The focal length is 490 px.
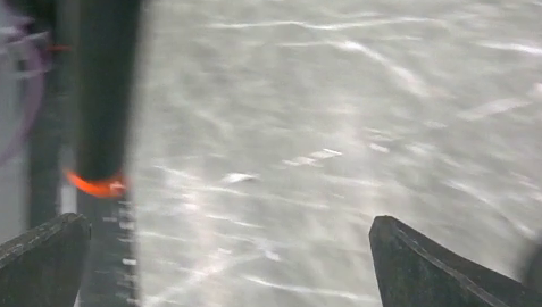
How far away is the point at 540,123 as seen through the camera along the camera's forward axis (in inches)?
17.90

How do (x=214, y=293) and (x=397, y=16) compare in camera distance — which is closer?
(x=214, y=293)

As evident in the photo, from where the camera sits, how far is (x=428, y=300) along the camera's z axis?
0.341 feet

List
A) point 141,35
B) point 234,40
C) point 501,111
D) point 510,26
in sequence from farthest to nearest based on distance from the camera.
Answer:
point 234,40 → point 510,26 → point 501,111 → point 141,35

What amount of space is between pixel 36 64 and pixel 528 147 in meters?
0.550

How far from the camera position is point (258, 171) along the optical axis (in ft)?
1.603

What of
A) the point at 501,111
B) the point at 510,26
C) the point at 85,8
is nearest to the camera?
the point at 85,8

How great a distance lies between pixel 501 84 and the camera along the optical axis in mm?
477

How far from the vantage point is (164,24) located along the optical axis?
592 mm

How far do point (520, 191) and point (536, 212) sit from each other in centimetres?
2.1

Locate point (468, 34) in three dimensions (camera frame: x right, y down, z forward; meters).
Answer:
(0.197, -0.118, 0.505)

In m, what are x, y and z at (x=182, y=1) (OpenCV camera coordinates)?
(-0.109, -0.185, 0.600)

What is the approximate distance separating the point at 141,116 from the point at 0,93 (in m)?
0.202

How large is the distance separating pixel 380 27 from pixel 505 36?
0.395 feet

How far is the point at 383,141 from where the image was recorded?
47.7cm

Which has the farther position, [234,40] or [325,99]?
[234,40]

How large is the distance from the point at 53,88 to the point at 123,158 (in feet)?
1.245

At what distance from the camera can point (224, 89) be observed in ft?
1.759

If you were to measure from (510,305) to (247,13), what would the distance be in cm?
53.0

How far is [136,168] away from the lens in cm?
51.7

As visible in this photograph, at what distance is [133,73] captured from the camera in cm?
22.2

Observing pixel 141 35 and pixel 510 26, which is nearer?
pixel 141 35

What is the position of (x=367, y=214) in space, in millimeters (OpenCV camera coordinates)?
(87, 55, 451)
